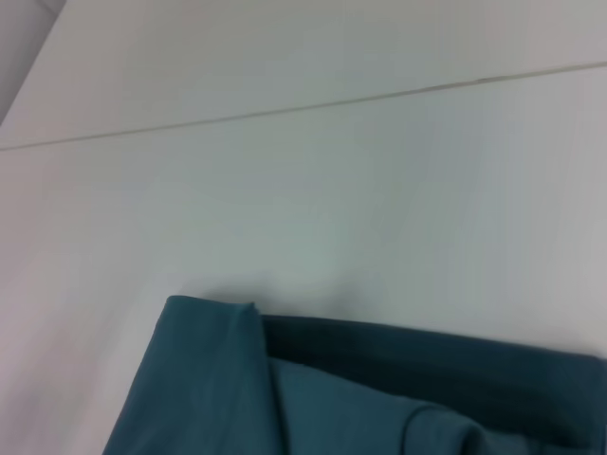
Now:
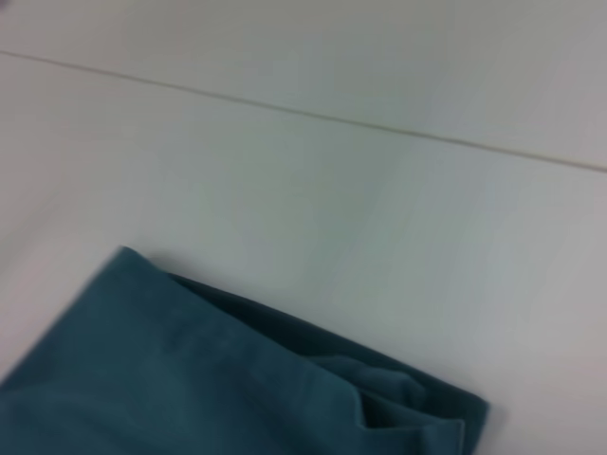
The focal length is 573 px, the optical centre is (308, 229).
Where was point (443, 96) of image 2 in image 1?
[465, 38]
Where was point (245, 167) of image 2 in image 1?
[282, 180]
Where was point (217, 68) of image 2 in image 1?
[230, 92]
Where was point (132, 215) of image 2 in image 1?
[188, 263]
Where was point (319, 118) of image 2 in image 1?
[342, 107]
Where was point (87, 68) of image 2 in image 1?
[113, 135]
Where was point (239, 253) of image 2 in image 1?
[300, 269]
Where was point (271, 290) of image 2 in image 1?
[343, 298]
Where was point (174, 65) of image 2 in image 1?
[189, 104]
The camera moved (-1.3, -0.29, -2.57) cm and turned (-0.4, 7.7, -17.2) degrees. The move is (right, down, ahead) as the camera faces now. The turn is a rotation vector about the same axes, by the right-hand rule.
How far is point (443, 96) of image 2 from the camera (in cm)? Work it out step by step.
In image 1: (465, 38)
Lens distortion: small
Corrected for the turn = (465, 38) rotated by (0.4, -7.7, 17.2) degrees = (434, 82)
Parallax in y = 82 - 96 = -14 px
Pixels from centre = 82 - 229 = -147 px
Depth = (focal length * move down - pixels from centre * move ahead) / parallax = (573 * (-0.29) - (-147) * (-2.57)) / (-14) = (-166.17 - 377.79) / (-14) = -543.96 / (-14) = 38.9 cm
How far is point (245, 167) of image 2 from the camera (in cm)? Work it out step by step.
In image 1: (282, 180)
Lens distortion: small
Corrected for the turn = (282, 180) rotated by (0.4, -7.7, 17.2) degrees = (222, 158)
Parallax in x = 222 - 245 = -23 px
Pixels from centre = 222 - 308 = -86 px
Depth = (focal length * move right - pixels from centre * move ahead) / parallax = (573 * (-1.3) - (-86) * (-2.57)) / (-23) = (-744.9 - 221.02) / (-23) = -965.92 / (-23) = 42.0 cm
